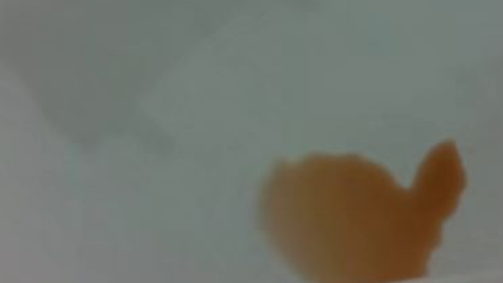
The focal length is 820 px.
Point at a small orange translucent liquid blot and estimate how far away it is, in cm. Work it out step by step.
Location: (352, 230)
Edges: (267, 231), (455, 211)
Size in pixels = sqrt((455 - 267)**2 + (231 - 211)**2) = 189 px
True size ~ 5.8 cm
Depth = focal length * true size / size in pixels = 820 * 5.8 / 189 = 25.2 cm
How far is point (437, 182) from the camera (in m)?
0.256
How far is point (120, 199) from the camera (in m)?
0.252
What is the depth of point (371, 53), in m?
0.280
